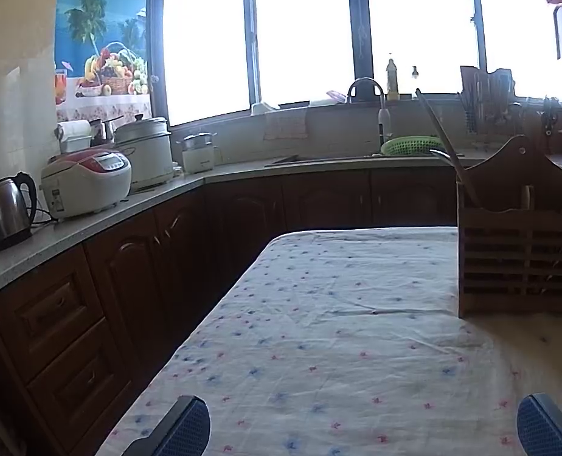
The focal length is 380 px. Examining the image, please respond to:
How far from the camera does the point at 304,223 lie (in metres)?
1.511

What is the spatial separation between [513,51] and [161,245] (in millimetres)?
2005

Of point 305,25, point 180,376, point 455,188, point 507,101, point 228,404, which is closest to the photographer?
point 228,404

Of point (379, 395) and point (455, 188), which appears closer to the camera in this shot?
point (379, 395)

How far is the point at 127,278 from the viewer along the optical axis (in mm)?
1128

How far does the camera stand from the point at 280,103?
216.5cm

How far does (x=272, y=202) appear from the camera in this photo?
1.529 metres

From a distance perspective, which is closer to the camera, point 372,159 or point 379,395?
point 379,395

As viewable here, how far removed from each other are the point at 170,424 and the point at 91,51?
7.255 feet

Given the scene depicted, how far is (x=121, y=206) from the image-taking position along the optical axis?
1212 mm

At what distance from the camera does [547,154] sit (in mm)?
1415

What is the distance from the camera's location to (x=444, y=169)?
128.4 centimetres

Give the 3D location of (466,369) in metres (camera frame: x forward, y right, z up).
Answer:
(0.264, 0.151, -0.115)

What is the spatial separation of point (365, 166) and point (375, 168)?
0.039 m

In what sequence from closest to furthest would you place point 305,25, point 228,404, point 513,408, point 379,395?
point 513,408, point 379,395, point 228,404, point 305,25

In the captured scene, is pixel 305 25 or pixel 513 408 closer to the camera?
pixel 513 408

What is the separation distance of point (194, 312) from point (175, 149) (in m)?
0.968

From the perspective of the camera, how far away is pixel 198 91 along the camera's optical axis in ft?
7.514

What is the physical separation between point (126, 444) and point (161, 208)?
115.0 centimetres

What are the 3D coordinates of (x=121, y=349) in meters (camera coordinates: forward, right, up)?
(1.057, -0.515, -0.349)

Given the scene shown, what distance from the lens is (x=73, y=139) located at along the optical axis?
1.520m

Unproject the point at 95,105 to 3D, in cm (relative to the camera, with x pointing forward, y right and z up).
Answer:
(180.9, -104.6, 69.6)

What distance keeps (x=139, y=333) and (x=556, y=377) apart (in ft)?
3.862
